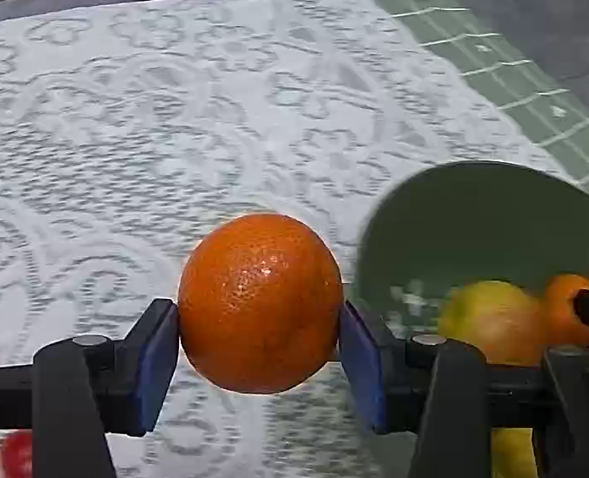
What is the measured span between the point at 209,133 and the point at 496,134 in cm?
23.2

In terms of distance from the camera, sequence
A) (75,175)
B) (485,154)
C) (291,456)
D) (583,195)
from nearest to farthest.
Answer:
(291,456), (583,195), (75,175), (485,154)

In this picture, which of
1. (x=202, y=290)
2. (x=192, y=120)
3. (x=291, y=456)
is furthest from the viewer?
(x=192, y=120)

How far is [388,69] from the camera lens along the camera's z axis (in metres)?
0.512

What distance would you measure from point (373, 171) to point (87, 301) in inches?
8.22

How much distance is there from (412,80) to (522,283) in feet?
0.733

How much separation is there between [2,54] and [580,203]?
401 millimetres

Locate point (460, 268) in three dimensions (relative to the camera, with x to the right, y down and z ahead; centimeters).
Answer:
(9.5, 1.8, 35.1)

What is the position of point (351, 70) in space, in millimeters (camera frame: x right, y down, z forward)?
(46, -135, 495)

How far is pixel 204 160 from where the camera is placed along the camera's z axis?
389mm

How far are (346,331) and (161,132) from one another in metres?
0.290

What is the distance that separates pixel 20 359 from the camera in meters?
0.273

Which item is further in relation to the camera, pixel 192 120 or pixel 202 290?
pixel 192 120

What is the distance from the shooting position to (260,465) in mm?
271

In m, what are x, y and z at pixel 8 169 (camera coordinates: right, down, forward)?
(-0.170, -0.039, 0.347)

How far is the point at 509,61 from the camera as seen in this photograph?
584mm

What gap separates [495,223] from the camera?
33.7 centimetres

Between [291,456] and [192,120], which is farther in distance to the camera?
[192,120]

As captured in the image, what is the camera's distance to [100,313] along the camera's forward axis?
30.2 cm

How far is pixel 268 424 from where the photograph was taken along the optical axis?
11.24 inches

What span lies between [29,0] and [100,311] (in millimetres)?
1147

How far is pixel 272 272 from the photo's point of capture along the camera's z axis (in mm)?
142

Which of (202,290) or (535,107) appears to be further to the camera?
(535,107)
